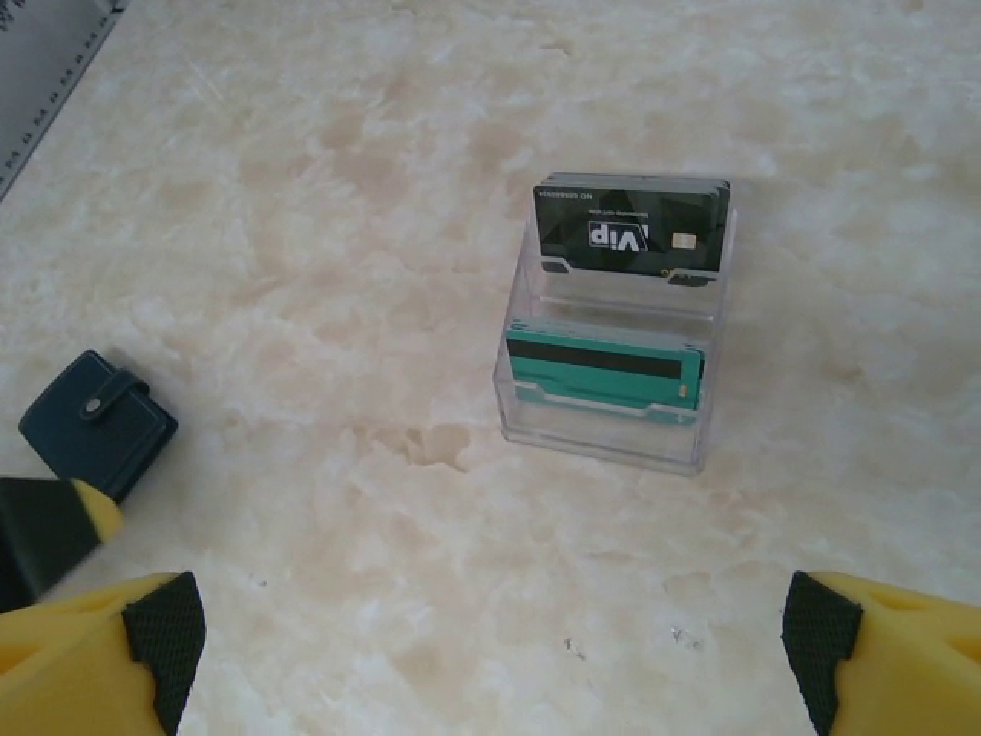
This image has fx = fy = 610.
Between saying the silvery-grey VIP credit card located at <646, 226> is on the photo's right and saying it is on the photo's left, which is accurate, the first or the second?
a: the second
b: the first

b

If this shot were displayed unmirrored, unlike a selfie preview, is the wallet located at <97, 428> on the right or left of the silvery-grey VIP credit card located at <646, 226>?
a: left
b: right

a

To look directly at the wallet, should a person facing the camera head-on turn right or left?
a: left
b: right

b

